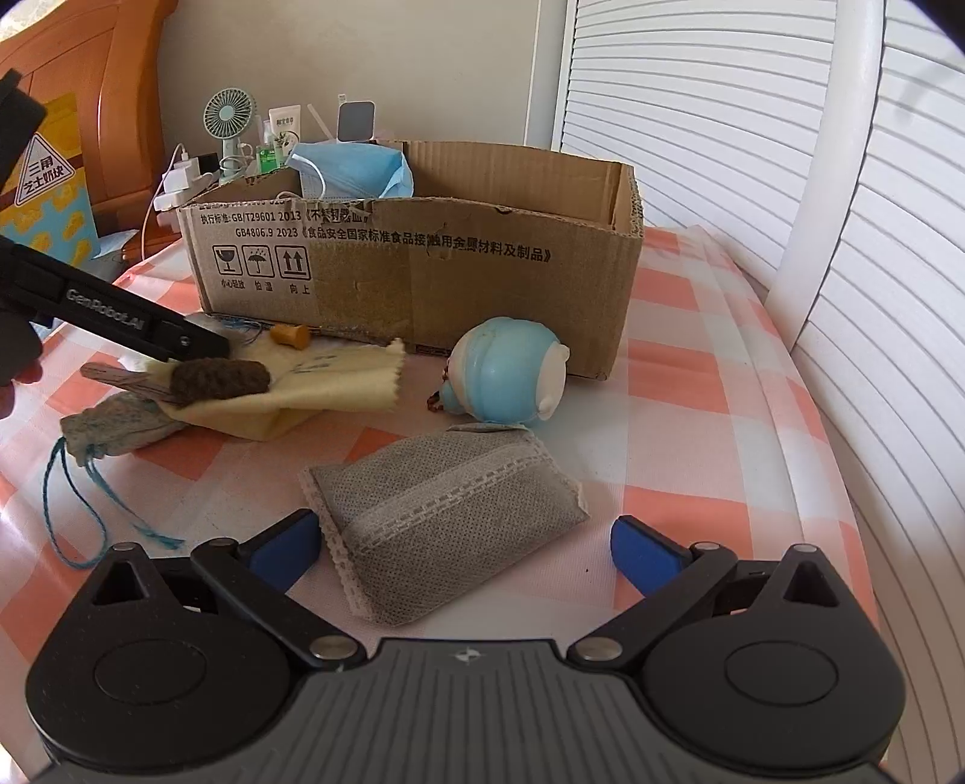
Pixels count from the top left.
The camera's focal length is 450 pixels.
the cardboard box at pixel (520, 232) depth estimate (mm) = 170
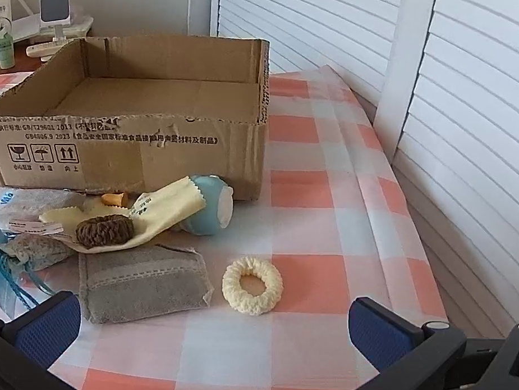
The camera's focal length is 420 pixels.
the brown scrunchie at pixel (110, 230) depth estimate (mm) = 278
